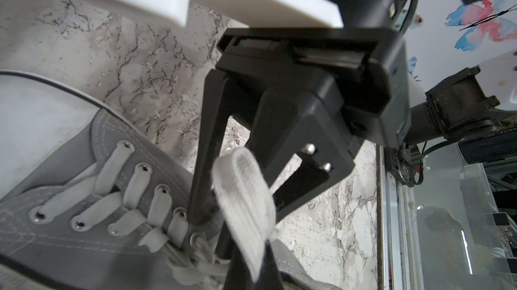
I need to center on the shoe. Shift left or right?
Left.

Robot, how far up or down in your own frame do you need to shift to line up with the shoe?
1.5 cm up.

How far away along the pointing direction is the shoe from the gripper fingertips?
1.4 cm.

